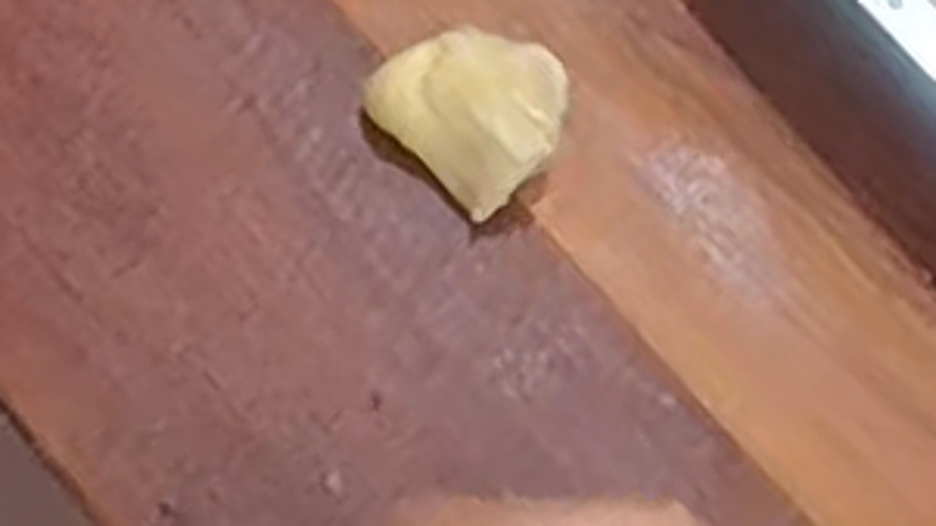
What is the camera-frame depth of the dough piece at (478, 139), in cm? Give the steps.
Edge pixels: (403, 49), (540, 178)
Real span parallel to the image plane ≈ 4.6 cm
Span in pixels = √((540 − 403)² + (178 − 49)²) = 188 px
Focal length ≈ 1730 px
Depth = focal length × real span ÷ span in pixels = 1730 × 4.6 ÷ 188 = 42.3 cm
